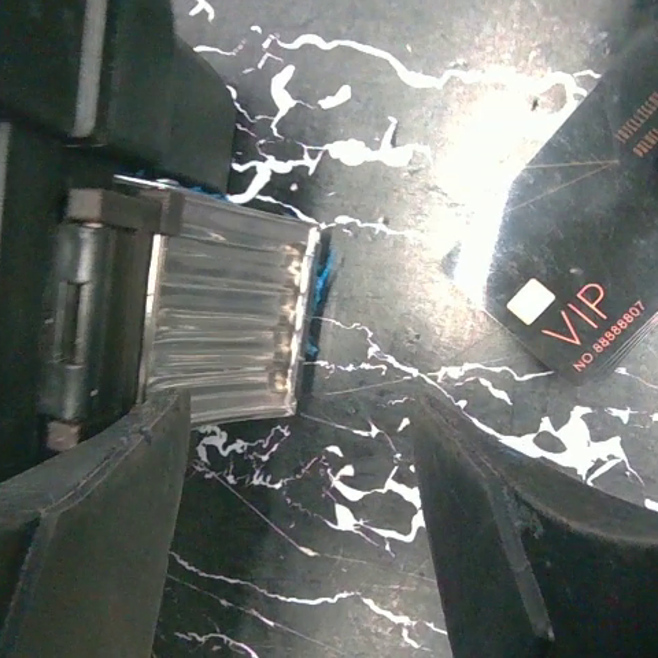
How far does the camera sit from the black VIP credit card in mm?
161 mm.
Is the black VIP credit card right of the gripper or left of it?
Right.
